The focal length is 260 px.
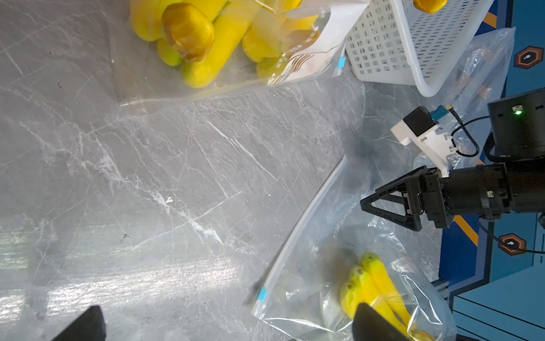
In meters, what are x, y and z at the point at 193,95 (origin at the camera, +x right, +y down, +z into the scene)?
(-0.087, -0.076, 0.266)

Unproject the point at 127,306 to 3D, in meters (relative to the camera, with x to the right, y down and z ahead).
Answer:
(-0.145, 0.126, 0.232)

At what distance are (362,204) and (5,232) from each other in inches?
16.72

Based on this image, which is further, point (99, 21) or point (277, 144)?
point (277, 144)

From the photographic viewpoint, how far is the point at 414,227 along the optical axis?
37.1 centimetres

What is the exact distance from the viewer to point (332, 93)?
0.415 meters

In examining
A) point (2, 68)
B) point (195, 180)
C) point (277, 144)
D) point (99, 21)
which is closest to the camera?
point (2, 68)

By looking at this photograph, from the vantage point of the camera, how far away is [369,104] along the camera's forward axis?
48.0 cm

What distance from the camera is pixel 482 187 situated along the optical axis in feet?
1.160

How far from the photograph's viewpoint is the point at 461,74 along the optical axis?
0.521 metres

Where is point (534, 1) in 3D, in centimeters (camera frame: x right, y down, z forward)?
(57.2, -35.2, 68.0)

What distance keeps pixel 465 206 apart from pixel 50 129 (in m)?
0.463

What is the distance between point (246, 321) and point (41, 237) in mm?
251

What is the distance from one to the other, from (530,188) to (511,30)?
32.9cm

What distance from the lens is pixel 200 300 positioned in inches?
11.22

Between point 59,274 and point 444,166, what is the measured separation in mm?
455

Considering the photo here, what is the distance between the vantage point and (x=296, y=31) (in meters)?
0.198

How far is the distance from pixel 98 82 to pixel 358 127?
39.0 centimetres

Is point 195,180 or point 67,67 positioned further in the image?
point 195,180

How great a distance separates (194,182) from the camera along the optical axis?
0.895 feet

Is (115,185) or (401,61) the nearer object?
(115,185)

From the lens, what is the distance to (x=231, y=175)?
303 mm

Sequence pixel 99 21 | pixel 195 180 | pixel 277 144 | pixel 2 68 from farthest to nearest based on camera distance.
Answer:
1. pixel 277 144
2. pixel 195 180
3. pixel 99 21
4. pixel 2 68
